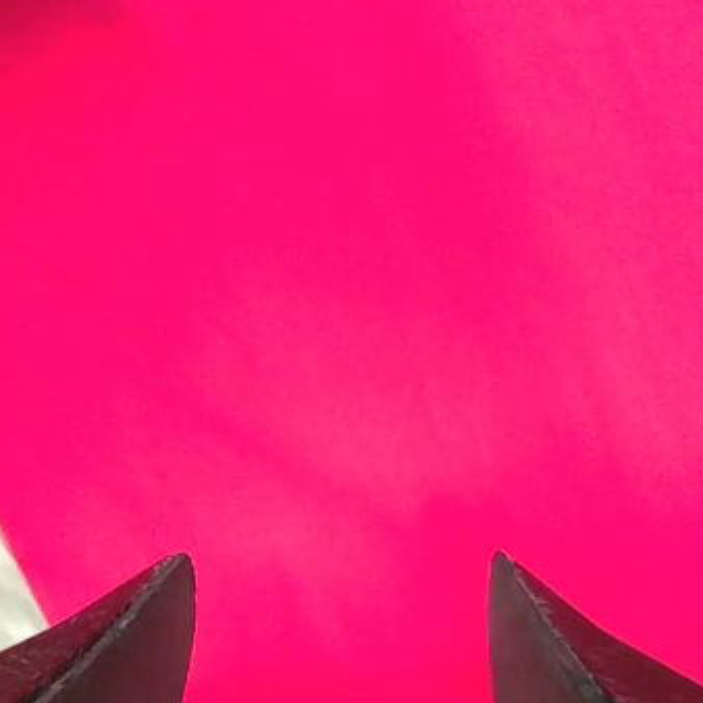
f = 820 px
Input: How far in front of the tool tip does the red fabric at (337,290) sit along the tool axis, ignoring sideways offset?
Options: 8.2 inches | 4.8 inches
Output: 4.8 inches
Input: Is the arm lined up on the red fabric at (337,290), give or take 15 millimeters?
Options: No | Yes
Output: No
